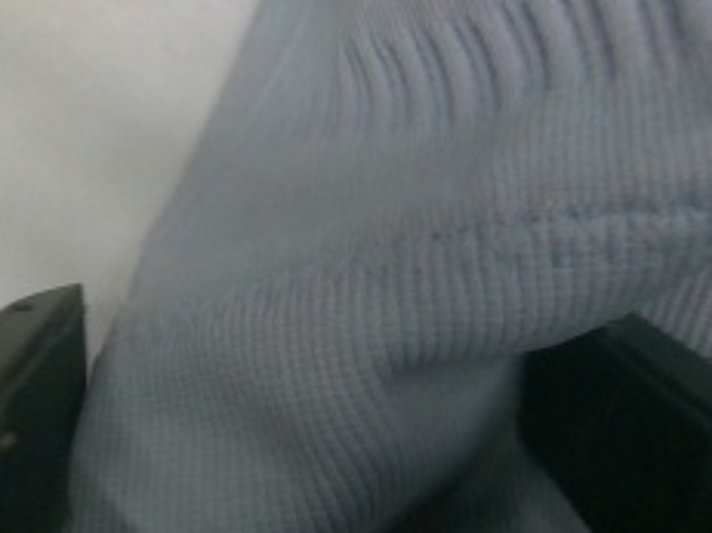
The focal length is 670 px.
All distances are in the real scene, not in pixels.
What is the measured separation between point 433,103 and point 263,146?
27 mm

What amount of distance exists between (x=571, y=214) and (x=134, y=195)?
78 millimetres

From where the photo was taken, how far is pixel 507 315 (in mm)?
80

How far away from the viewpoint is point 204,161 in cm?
11.7

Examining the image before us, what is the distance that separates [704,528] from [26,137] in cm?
12.0

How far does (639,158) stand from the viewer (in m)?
0.08

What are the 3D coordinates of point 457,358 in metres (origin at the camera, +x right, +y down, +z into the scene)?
(0.012, 0.011, 0.082)

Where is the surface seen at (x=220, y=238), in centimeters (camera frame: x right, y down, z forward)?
(-2.1, -0.4, 10.0)

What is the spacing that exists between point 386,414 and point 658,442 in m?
0.03

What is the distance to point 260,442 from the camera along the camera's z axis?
0.251 feet

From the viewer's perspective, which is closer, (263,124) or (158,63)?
(263,124)

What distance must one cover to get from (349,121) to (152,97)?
50mm

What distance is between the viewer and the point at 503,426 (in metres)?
0.10

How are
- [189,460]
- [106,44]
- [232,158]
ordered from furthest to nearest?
[106,44], [232,158], [189,460]

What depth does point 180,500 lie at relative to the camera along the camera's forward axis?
0.07m

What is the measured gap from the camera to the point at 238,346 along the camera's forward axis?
0.08 m

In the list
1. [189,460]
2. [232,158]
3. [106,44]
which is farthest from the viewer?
[106,44]

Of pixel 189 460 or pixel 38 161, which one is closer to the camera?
pixel 189 460

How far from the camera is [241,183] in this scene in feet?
0.34

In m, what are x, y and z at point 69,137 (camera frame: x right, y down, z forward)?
(-0.055, -0.025, 0.123)

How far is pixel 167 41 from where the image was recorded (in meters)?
0.14

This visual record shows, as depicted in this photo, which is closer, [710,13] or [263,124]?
[710,13]
